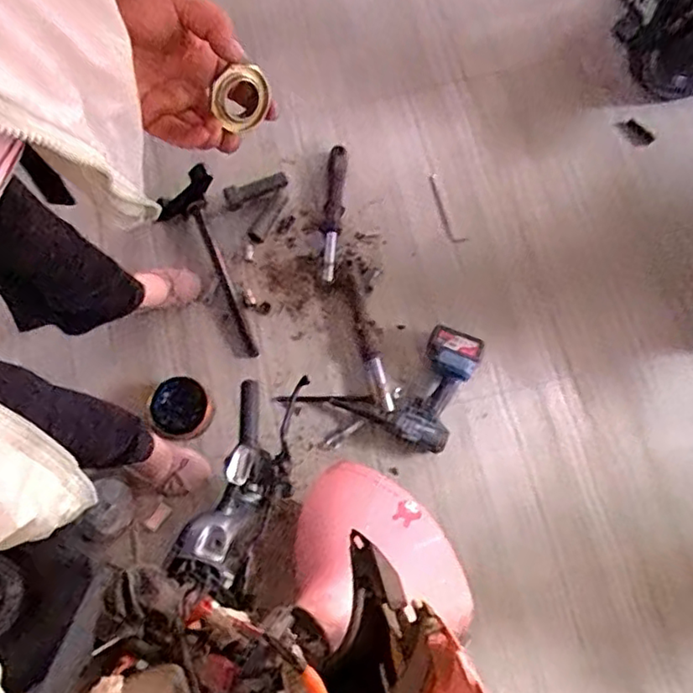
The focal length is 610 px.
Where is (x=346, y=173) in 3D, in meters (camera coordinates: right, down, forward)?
(-0.001, -0.395, 1.389)

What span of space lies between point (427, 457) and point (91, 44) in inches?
40.98

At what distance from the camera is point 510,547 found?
3.875 feet

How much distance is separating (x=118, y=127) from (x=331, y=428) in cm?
93.5

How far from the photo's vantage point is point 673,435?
1.275 m

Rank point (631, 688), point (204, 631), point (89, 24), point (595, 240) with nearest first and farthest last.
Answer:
point (89, 24), point (204, 631), point (631, 688), point (595, 240)

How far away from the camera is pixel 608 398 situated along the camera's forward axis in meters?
1.274

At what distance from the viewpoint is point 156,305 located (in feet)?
4.248

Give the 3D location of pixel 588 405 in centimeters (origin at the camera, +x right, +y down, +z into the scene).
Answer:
(50.6, 12.4, 127.4)

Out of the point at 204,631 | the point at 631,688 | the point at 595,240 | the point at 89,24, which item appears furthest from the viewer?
the point at 595,240

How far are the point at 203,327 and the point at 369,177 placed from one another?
1.659 feet

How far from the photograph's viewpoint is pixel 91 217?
1279 mm

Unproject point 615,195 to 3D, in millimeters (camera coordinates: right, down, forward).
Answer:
(638, -357, 1445)

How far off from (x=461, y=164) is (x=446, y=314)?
0.369 metres

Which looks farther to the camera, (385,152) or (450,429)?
(385,152)

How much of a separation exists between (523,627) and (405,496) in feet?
1.233

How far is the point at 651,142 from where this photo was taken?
1443 mm

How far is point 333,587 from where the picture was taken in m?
0.910

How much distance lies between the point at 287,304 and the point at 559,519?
707 mm

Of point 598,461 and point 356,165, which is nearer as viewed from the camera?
point 598,461

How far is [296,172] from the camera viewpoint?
141.3 centimetres

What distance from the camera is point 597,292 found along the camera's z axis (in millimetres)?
1330

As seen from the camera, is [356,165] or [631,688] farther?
[356,165]
